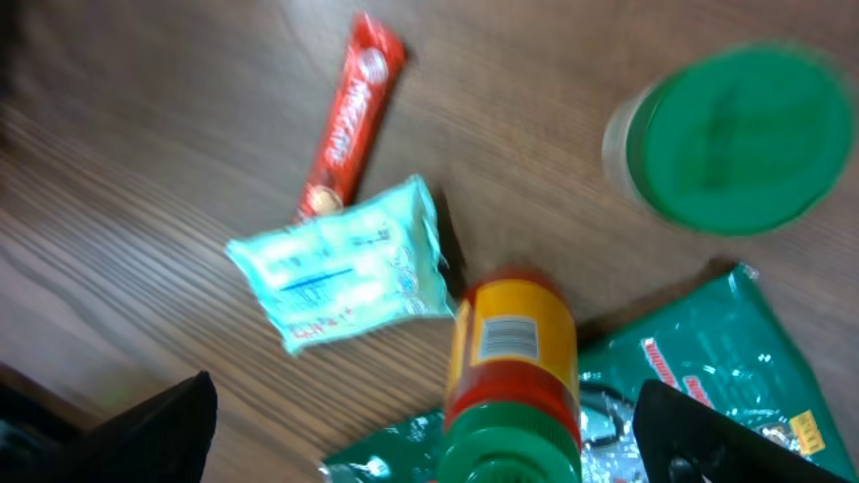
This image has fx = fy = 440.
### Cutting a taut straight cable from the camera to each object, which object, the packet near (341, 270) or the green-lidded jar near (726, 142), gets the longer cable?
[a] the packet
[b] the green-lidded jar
a

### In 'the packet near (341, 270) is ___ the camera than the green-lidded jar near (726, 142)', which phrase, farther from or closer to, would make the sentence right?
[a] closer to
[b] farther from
b

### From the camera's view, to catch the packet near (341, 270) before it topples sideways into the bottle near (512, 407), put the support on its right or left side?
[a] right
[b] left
a

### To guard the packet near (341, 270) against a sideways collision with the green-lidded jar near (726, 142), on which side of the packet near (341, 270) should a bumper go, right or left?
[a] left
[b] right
b

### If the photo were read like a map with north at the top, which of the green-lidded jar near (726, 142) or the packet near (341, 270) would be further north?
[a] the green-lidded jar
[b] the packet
a

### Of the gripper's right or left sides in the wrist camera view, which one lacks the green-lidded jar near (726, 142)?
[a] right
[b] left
b

